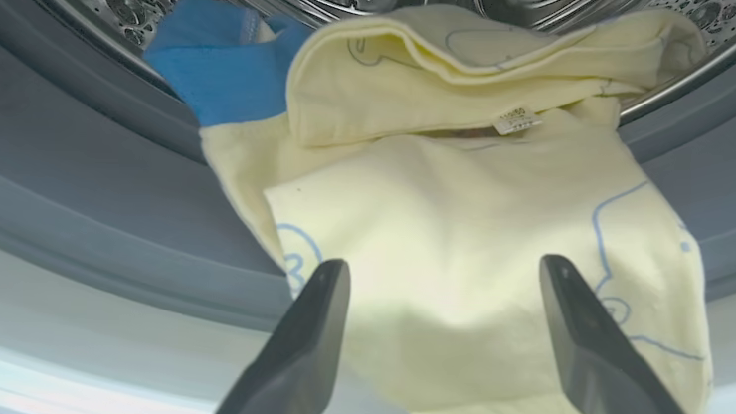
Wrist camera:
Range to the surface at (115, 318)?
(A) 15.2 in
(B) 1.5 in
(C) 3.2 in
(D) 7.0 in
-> D
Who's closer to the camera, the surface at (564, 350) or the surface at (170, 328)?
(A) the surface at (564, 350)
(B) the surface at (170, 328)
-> A
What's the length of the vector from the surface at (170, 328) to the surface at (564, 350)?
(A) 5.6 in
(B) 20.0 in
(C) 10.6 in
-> A
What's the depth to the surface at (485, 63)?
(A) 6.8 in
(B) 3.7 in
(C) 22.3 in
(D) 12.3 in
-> A
